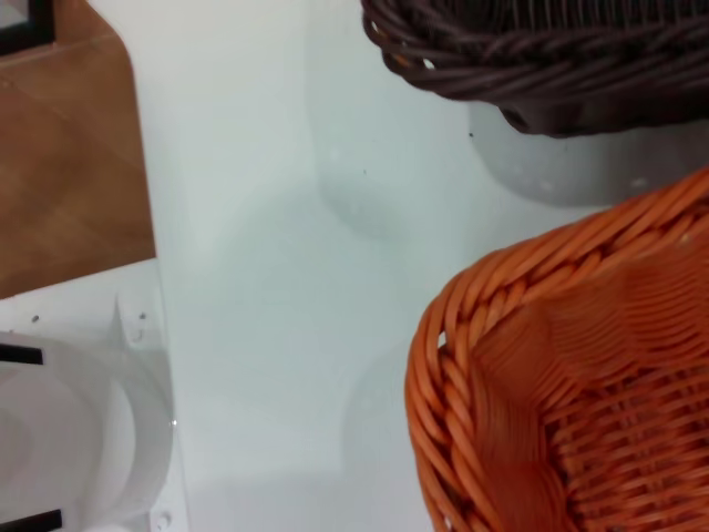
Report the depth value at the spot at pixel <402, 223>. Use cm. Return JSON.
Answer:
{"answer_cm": 26}
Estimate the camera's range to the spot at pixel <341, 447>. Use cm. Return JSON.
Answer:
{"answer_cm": 24}
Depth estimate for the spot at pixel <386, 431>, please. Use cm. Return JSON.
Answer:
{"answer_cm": 24}
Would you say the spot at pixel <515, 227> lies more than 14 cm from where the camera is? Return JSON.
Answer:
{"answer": true}
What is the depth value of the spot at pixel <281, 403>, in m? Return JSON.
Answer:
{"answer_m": 0.25}
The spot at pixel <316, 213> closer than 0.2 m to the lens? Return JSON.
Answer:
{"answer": false}
